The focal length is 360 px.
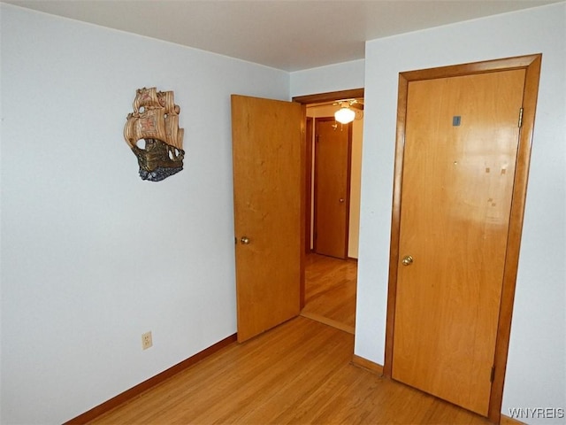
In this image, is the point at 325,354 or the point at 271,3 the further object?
the point at 325,354

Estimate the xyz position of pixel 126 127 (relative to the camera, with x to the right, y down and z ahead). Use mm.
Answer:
(-898, -491, 2047)

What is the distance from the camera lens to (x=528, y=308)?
1.88 meters

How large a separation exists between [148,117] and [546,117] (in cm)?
212

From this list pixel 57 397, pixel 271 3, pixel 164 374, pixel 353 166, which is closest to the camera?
pixel 271 3

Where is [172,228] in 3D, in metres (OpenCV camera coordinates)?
(-0.74, 0.11, 2.39)

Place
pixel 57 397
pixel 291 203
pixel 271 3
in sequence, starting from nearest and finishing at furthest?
pixel 271 3, pixel 57 397, pixel 291 203

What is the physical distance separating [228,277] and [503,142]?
2.06 meters

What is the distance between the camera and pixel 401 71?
2.13 metres

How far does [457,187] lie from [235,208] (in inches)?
60.1

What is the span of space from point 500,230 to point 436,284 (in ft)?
1.60

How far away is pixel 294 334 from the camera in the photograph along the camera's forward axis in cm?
306

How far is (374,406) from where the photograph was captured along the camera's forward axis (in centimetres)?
219

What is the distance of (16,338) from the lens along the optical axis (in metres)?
1.76

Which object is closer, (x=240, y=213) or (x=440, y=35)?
(x=440, y=35)

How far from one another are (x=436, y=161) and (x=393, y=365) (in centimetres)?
139

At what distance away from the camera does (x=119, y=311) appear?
2160mm

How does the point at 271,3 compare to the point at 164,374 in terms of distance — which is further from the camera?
the point at 164,374

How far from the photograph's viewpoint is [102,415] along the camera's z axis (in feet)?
6.94

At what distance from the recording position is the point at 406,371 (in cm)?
238

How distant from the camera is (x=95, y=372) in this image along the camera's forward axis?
6.86 ft

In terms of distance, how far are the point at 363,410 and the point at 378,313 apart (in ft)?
2.00

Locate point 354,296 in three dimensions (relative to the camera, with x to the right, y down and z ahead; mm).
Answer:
(771, 905, 3852)
